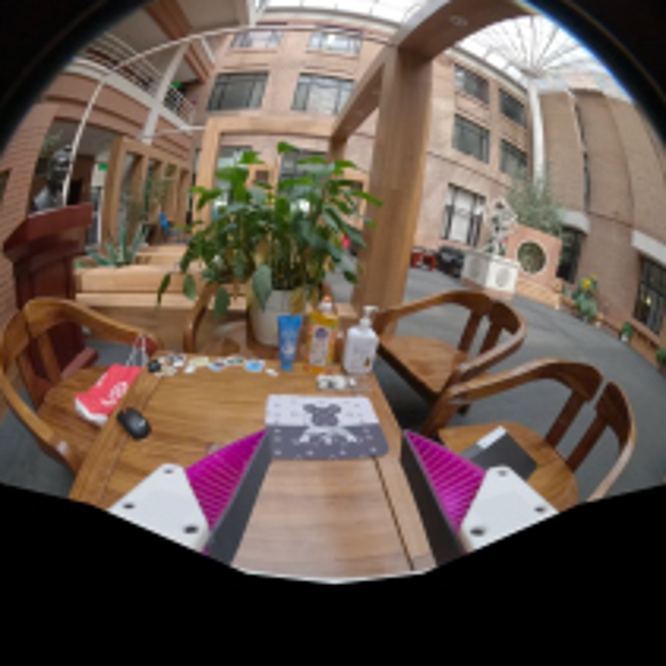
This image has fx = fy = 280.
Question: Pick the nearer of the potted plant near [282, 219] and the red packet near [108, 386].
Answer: The red packet

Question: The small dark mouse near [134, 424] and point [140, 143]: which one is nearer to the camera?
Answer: The small dark mouse near [134, 424]

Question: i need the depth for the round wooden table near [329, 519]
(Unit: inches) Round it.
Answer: 15 in

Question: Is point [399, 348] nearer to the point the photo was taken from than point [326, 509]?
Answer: No

